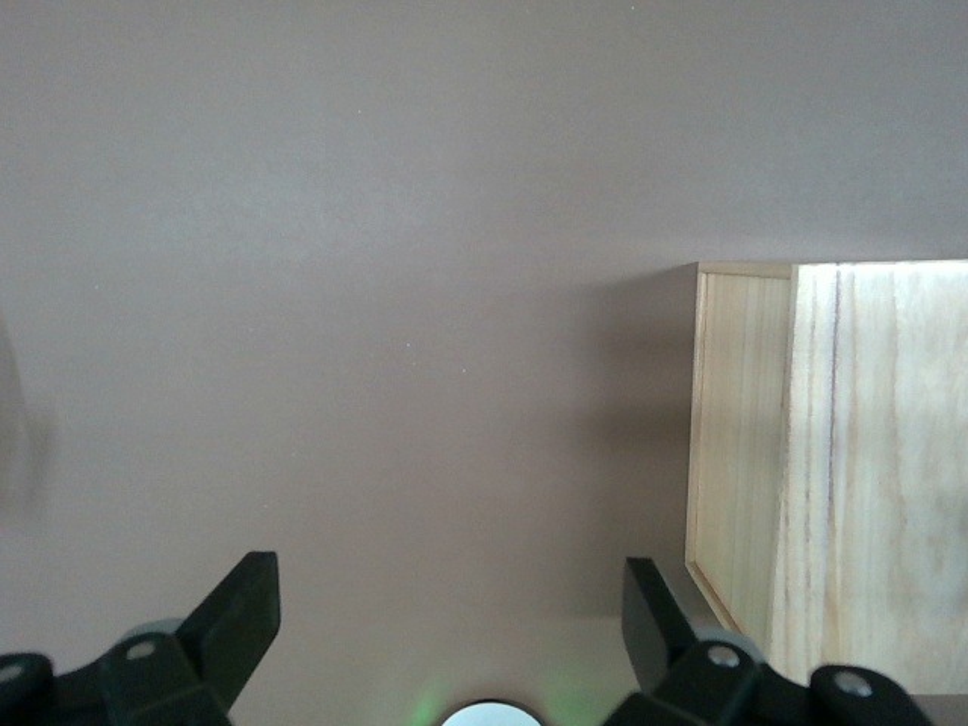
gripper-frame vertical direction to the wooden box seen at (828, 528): down
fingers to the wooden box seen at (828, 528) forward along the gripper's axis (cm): 27.4
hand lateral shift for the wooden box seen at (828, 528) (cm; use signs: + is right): 26.9
